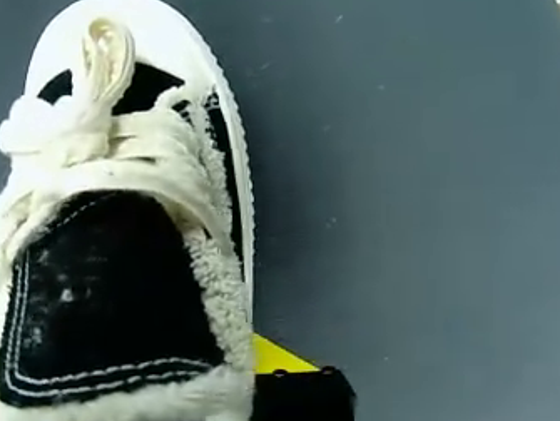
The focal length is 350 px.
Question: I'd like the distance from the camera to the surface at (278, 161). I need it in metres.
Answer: 0.176 metres

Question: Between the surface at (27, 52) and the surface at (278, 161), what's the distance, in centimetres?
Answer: 15.6 centimetres

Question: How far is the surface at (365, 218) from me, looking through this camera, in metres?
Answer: 0.188 metres

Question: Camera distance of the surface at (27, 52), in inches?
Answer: 5.7 inches

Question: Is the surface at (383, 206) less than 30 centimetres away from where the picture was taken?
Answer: Yep

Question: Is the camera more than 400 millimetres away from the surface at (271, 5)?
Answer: Nope

